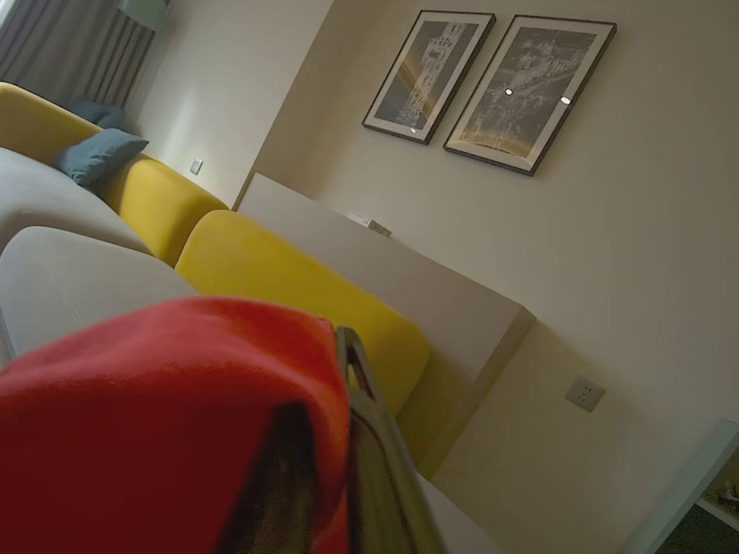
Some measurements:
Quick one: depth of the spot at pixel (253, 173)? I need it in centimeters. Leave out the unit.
183
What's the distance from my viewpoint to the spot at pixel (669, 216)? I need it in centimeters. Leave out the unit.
115
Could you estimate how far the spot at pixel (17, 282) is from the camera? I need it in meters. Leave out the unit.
0.95
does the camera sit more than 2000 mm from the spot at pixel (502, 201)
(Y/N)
N.
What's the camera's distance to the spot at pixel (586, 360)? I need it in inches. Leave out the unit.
47
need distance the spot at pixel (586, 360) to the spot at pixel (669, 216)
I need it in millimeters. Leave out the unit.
456
